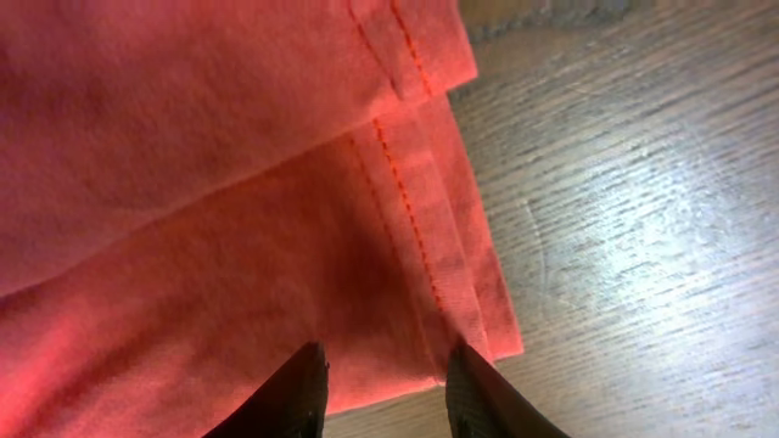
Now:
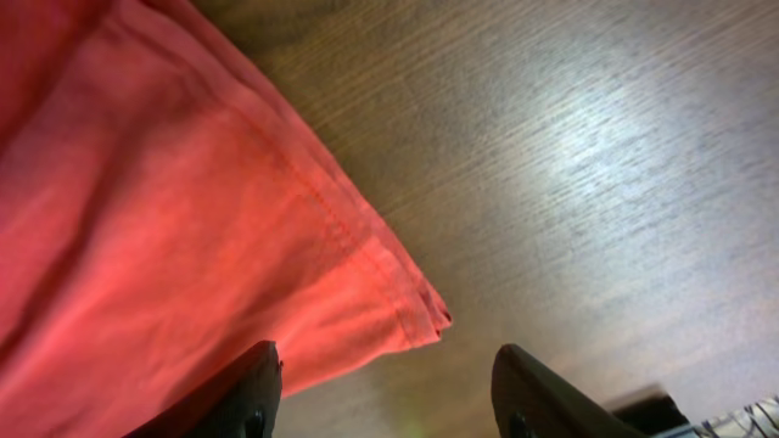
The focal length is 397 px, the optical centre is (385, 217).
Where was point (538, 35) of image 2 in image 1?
[738, 161]
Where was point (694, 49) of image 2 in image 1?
out of view
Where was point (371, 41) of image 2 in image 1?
[492, 150]
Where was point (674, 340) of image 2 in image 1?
out of view
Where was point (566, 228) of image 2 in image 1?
[725, 417]
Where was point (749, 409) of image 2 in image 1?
out of view
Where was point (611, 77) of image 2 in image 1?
out of view
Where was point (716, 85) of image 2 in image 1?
out of view
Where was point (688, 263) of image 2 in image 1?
out of view
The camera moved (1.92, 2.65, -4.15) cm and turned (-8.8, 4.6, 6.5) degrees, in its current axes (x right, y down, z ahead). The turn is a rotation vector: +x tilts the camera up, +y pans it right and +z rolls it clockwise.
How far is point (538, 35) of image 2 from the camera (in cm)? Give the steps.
Same point in image 1: (738, 161)
Lens distortion: small
Without the rotation = (738, 161) rotated by (8.8, -4.6, -6.5) degrees = (686, 65)
Shift in x = 686 - 538 = 148 px
Pixels from centre = 686 - 385 = 301 px
Depth = (focal length * move right - pixels from centre * move ahead) / shift = (397 * 1.92 - 301 * (-4.15)) / 148 = (762.24 - (-1249.15)) / 148 = 2011.39 / 148 = 13.6 cm
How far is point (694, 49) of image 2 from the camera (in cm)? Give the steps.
Same point in image 1: out of view, so can't triangulate
Depth: about 14.3 cm
